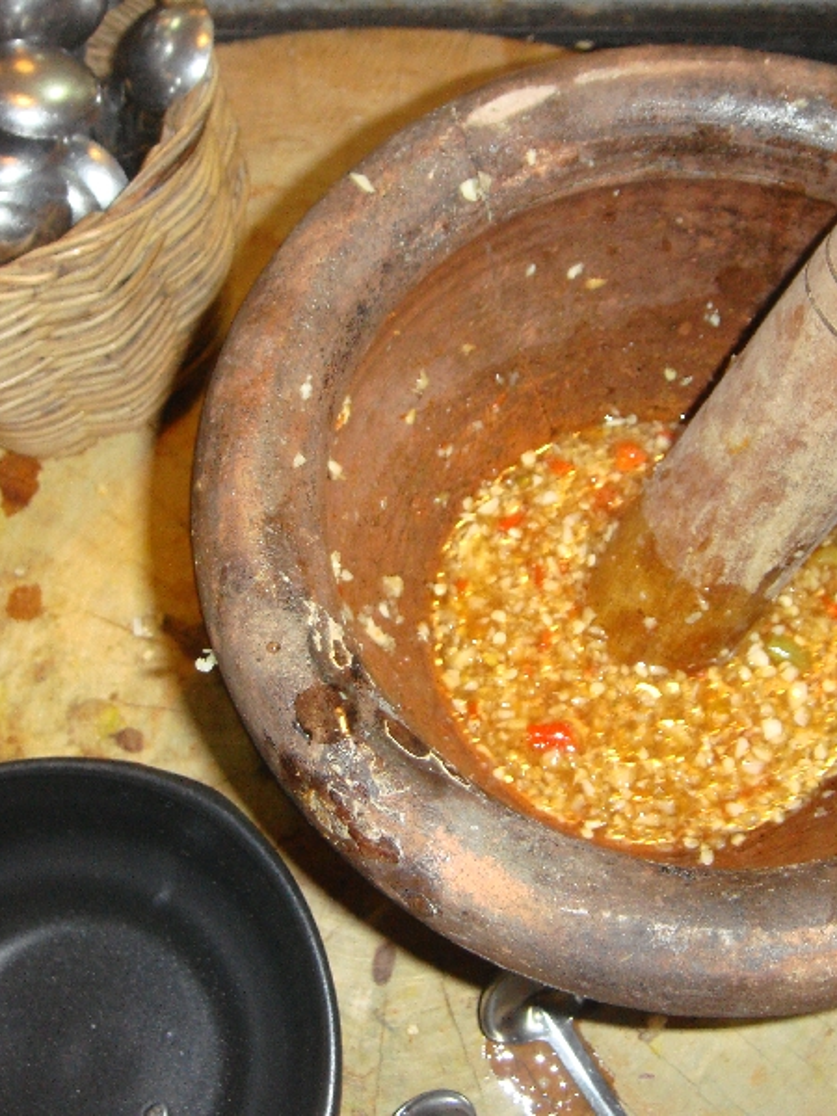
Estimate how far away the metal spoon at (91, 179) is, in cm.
53.0
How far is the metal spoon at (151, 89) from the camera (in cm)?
53.3
